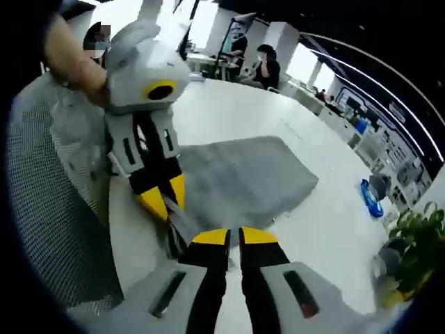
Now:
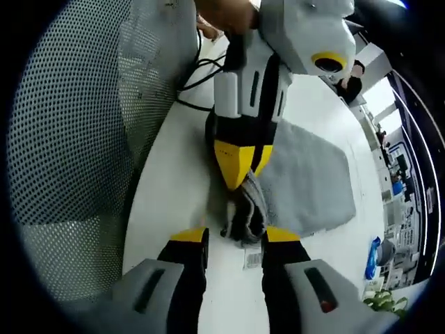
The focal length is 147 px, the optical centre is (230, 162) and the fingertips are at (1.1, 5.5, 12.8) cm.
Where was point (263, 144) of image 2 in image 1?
[169, 179]
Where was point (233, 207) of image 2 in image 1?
[167, 237]
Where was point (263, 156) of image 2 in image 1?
[175, 187]
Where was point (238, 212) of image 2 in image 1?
[170, 239]
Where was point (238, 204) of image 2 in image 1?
[169, 234]
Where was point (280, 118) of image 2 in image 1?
[182, 148]
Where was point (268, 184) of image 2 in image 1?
[198, 203]
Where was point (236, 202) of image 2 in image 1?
[168, 233]
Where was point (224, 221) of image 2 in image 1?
[166, 248]
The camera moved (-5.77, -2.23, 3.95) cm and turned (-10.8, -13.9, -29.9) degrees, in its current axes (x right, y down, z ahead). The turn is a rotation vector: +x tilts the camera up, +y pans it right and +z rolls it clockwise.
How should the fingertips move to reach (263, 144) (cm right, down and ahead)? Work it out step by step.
Same point in image 1: (169, 179)
Lens distortion: too large to triangulate
Depth ≈ 13.3 cm
Right of the camera = (x - centre x) * depth / focal length = (263 - 230) * 13.3 / 147 = 3.0 cm
Down from the camera = (y - centre y) * depth / focal length = (144 - 162) * 13.3 / 147 = -1.6 cm
From the fingertips = (right, down, depth) - fingertips = (3.0, -1.6, 13.3) - (1.1, 5.5, 12.8) = (1.9, -7.1, 0.5) cm
Would the fingertips close on that exact spot? no
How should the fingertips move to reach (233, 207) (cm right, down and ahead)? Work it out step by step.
Same point in image 1: (167, 237)
Lens distortion: too large to triangulate
Depth ≈ 14.0 cm
Right of the camera ≈ 0.4 cm
Down from the camera ≈ 4.5 cm
From the fingertips = (right, down, depth) - fingertips = (0.4, 4.5, 14.0) - (1.1, 5.5, 12.8) = (-0.7, -1.0, 1.2) cm
Would the fingertips close on that exact spot? maybe
